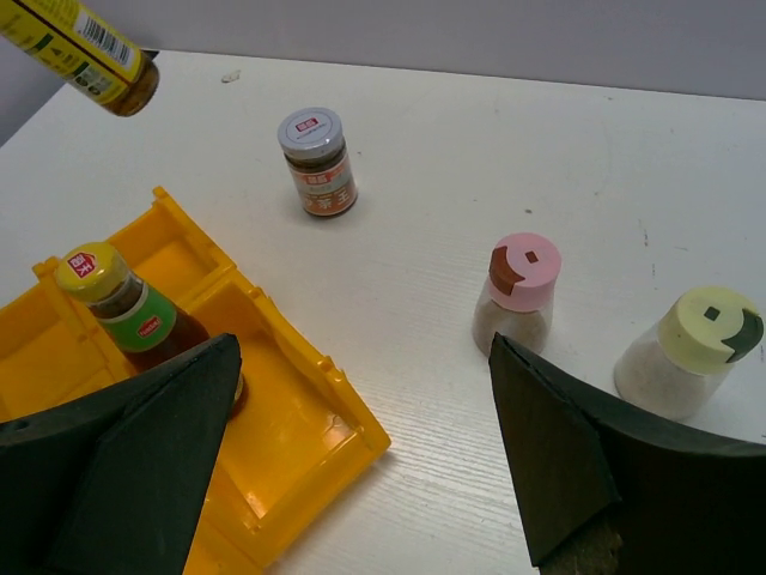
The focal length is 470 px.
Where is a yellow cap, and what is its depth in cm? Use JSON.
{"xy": [711, 328], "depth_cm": 27.7}
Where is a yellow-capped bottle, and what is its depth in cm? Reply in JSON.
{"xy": [60, 32], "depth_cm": 24.9}
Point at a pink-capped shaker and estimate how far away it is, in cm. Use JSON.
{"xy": [515, 308], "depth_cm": 32.9}
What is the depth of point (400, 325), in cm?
42.3
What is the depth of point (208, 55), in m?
0.708
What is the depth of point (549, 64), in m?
0.565
